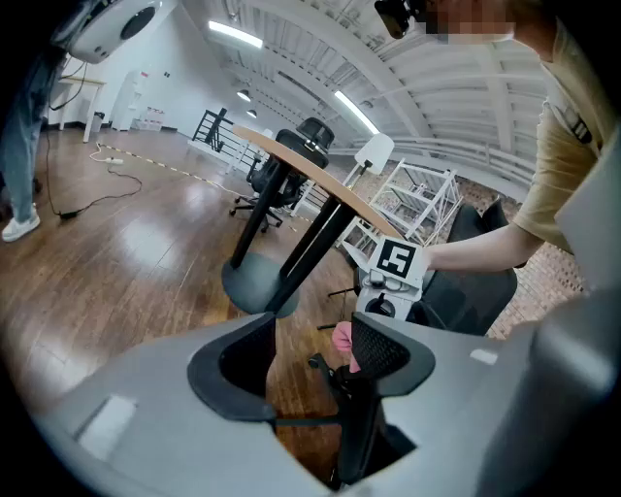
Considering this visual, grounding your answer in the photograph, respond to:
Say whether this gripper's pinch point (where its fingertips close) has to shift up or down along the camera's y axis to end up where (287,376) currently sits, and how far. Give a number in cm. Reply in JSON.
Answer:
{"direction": "down", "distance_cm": 56.0}

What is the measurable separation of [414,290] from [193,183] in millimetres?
2038

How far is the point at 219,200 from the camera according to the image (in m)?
1.426

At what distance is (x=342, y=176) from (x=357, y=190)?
1.098 meters

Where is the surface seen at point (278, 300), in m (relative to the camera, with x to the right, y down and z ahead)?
(-0.172, 0.292, 0.719)

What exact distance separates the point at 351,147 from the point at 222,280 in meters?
5.351

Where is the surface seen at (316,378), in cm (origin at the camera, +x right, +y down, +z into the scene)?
(2.4, 68.2, 58.8)

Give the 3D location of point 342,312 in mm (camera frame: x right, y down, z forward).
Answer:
(254, 580, 1165)

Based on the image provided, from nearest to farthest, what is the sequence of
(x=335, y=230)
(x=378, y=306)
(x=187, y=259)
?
(x=378, y=306) → (x=335, y=230) → (x=187, y=259)

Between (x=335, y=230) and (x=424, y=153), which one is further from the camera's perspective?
(x=424, y=153)

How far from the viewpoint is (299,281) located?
66.5 centimetres

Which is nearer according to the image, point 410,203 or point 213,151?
point 410,203

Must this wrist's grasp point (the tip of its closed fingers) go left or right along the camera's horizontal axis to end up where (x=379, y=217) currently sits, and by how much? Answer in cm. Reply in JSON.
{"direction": "right", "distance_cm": 13.7}

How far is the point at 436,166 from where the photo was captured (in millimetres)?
2039

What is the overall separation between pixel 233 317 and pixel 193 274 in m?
0.321

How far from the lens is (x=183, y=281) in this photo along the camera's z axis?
1.906 ft

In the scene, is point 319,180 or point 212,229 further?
point 212,229

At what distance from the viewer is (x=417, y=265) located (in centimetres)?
18.5

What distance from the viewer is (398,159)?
2860mm

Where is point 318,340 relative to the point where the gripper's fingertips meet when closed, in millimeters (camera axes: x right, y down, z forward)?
(33, 538, 693)

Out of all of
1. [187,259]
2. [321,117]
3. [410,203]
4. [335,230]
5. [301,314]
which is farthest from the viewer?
[321,117]

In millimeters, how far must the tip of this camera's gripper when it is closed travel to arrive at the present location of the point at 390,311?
184

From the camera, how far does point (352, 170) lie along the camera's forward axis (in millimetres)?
3977

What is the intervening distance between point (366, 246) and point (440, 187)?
169.2cm

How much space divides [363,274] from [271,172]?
1155mm

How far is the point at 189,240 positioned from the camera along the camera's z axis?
791mm

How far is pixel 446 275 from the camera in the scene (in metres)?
0.359
